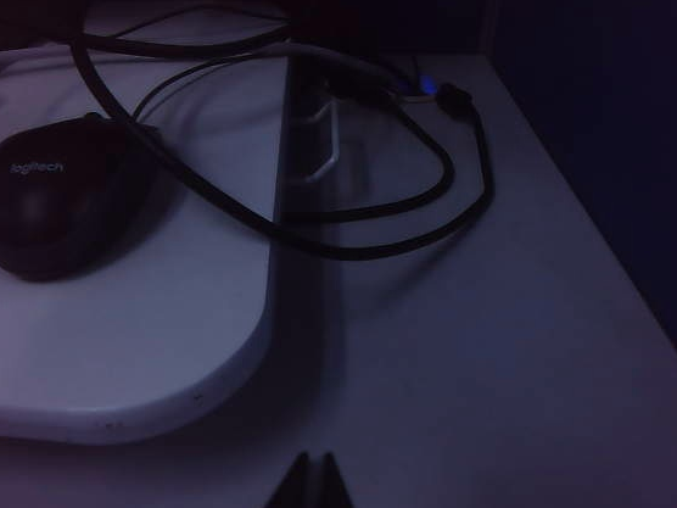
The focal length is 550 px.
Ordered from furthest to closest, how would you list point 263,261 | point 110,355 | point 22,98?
point 22,98
point 263,261
point 110,355

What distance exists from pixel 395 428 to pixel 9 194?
0.179 m

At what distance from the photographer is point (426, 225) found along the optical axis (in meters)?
0.357

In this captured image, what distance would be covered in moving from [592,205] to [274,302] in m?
0.243

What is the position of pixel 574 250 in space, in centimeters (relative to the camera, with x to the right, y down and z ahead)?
(14.6, -0.2, 33.7)

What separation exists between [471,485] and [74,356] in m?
0.155

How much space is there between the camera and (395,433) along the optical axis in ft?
0.777

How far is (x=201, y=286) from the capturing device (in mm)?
221

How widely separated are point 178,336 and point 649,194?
255 mm

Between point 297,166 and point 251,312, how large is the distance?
19.6 centimetres

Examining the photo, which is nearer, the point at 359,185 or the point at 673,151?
the point at 673,151

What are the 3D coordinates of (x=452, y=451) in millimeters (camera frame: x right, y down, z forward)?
(47, 82, 230)

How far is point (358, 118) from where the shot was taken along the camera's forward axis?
0.475 metres

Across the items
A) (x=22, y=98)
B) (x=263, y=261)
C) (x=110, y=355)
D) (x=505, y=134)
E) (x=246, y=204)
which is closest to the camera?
(x=110, y=355)

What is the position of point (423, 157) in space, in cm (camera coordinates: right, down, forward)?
(6.5, -7.4, 42.5)

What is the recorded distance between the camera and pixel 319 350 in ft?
0.895

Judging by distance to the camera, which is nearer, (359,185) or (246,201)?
(246,201)

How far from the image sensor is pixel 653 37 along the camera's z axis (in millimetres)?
290

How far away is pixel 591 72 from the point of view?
0.359 m

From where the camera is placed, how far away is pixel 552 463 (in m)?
0.225

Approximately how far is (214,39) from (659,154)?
0.339 m

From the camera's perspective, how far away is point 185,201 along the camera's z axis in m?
0.266
